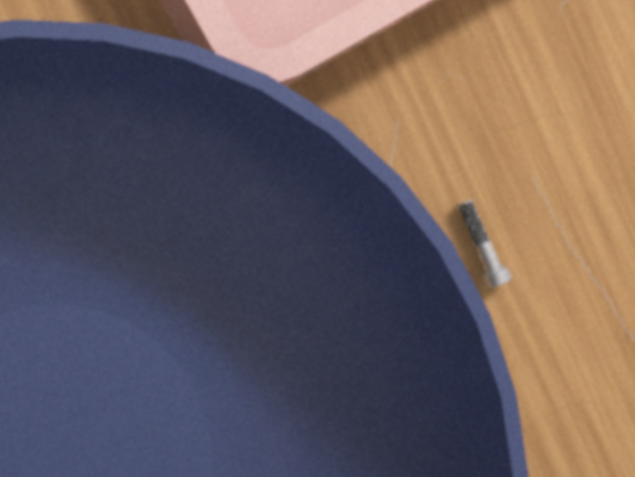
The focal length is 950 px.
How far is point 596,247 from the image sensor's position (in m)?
0.242

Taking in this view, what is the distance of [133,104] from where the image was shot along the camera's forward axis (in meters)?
0.180

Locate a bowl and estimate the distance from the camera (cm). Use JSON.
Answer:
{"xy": [21, 374], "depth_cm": 20.1}

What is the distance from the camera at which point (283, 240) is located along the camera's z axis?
0.199 m

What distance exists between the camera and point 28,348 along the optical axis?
0.202 metres

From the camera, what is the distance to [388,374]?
0.657 feet

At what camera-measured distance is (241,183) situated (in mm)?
193

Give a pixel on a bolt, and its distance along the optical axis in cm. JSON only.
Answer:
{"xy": [484, 247], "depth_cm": 22.9}

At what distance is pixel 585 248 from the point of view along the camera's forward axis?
242mm

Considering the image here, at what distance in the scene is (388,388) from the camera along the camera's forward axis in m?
0.201
